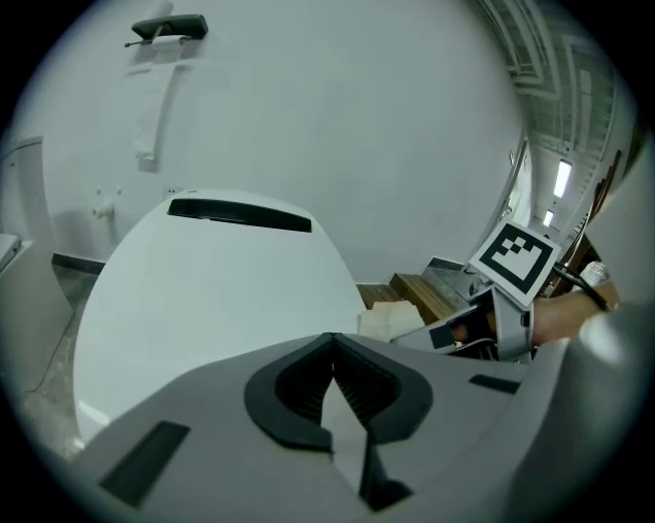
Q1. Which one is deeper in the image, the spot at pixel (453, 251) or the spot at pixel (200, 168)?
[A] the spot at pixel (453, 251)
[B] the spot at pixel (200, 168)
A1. A

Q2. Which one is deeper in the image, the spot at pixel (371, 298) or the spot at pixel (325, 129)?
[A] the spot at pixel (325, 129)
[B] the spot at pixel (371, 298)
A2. B

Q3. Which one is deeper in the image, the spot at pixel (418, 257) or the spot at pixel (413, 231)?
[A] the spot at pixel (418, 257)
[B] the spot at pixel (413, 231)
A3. A

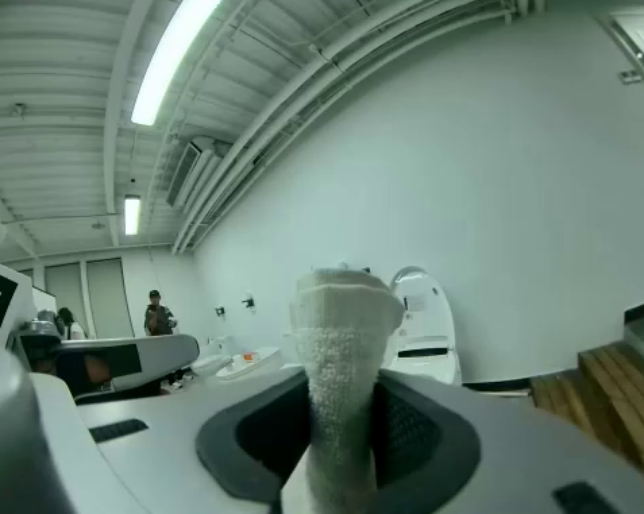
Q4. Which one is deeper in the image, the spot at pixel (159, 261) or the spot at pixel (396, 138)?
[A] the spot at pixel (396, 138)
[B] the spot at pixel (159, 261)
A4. B

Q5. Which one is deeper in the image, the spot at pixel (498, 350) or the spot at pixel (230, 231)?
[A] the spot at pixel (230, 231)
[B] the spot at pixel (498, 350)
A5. A

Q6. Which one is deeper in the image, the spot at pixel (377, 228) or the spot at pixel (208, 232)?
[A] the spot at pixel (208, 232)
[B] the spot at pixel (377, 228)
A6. A

